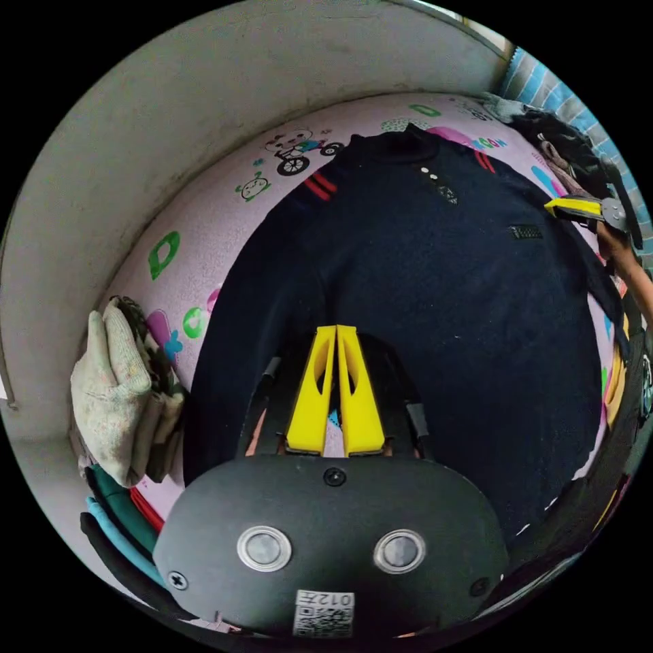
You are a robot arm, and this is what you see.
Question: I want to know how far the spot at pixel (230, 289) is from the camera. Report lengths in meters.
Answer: It's 0.276m away.

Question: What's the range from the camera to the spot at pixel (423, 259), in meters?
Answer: Somewhere near 0.245m.

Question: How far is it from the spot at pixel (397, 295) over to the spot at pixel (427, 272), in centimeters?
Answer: Somewhere around 6.0cm.

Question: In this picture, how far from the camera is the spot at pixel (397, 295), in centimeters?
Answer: Roughly 24.2cm from the viewpoint.

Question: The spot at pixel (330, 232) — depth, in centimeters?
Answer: Roughly 26.3cm.

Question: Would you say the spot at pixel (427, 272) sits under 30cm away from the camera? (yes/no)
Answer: yes

